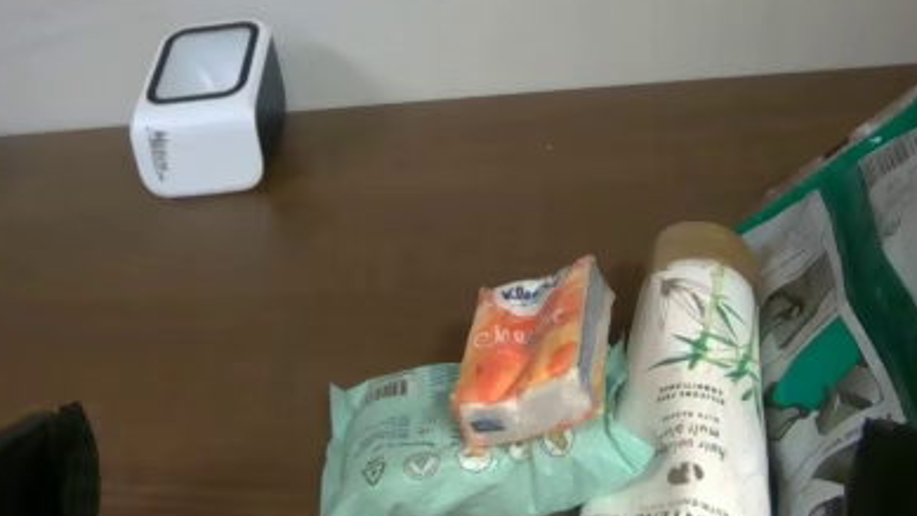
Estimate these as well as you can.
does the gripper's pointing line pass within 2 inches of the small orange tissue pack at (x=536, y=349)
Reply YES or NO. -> NO
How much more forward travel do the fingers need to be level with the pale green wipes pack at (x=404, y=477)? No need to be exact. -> around 5 inches
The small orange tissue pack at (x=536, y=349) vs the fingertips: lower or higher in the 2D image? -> higher
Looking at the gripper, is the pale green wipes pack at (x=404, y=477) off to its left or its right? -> left
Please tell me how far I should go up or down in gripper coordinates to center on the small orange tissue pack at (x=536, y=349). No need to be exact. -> down by 4 inches
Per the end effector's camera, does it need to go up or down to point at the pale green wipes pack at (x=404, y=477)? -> down
